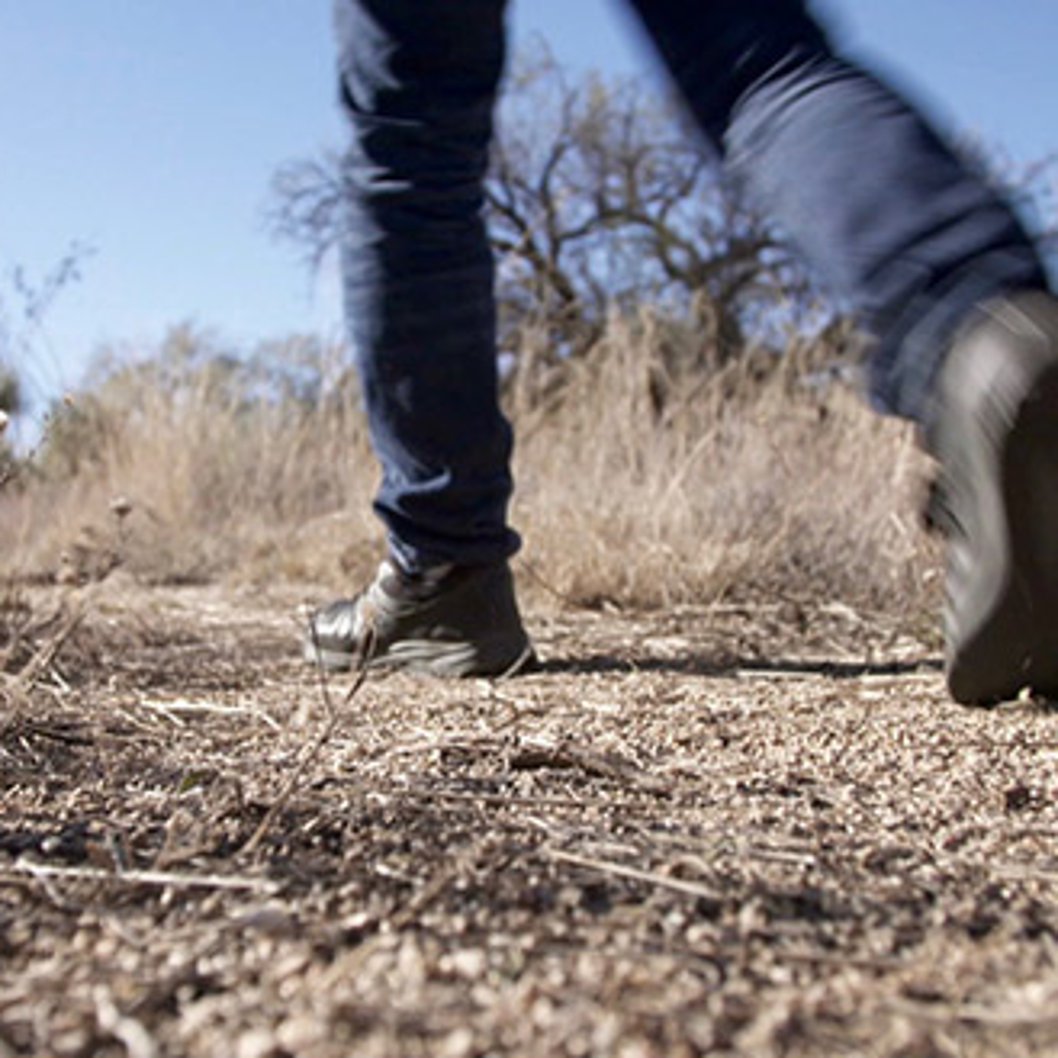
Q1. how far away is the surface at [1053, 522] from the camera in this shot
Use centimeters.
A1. 106.4 cm

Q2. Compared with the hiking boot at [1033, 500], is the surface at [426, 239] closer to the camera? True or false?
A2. false

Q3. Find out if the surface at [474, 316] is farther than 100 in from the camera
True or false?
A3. false

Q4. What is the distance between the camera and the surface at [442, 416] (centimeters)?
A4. 148.8 cm

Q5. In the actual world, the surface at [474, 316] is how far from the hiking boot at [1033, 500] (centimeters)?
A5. 60.0 cm

